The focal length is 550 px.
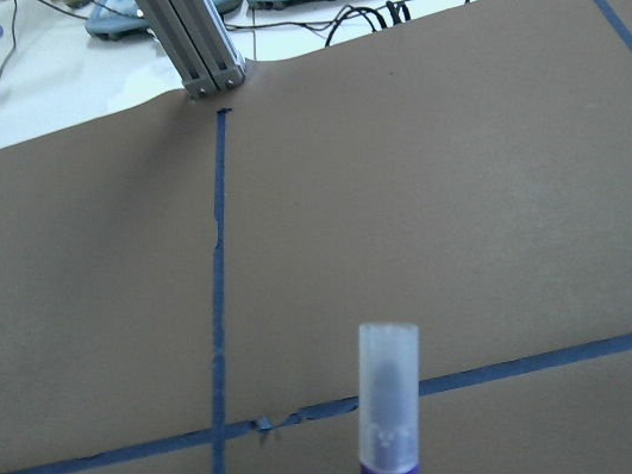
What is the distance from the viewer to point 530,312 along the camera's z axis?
14.53 inches

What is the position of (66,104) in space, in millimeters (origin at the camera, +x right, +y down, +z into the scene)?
(-404, -215, 903)

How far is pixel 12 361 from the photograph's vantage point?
1.587 feet

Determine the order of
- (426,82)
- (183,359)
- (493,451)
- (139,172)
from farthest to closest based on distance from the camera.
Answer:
(139,172) → (426,82) → (183,359) → (493,451)

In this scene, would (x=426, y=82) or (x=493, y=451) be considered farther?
(x=426, y=82)

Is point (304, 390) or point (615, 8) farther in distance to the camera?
point (615, 8)

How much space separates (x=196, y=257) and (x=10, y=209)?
26.2cm

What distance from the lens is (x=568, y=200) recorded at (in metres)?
0.409

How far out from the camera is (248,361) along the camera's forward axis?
414mm

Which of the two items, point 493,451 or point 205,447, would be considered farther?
point 205,447

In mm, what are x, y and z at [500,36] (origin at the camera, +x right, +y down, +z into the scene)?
(185, -201, 537)

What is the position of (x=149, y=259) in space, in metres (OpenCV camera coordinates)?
(-0.150, 0.020, 0.505)

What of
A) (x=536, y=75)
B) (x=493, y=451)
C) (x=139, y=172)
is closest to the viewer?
(x=493, y=451)

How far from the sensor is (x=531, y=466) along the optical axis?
31.7 cm

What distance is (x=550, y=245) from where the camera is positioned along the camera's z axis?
0.392m

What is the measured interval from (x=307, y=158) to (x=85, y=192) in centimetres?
24.6

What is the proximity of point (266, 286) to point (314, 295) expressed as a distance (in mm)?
44

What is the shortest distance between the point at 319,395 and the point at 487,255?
158 mm

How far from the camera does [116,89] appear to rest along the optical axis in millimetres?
885

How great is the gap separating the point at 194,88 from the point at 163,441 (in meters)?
0.371

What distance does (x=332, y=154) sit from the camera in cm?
51.2

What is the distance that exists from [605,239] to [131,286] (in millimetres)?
385

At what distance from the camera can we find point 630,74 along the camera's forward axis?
0.460 m
